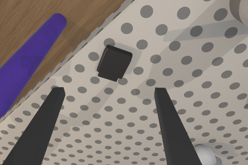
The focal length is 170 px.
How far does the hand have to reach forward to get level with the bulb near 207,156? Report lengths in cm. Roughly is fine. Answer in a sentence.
The approach depth from the fingertips to the bulb near 207,156 is about 4 centimetres.

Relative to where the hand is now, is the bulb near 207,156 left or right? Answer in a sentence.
The side of the gripper that the bulb near 207,156 is on is the right.

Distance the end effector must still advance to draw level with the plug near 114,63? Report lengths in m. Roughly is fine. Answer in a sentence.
Measured along the approach axis, the fingertips are short of the plug near 114,63 by 0.05 metres.

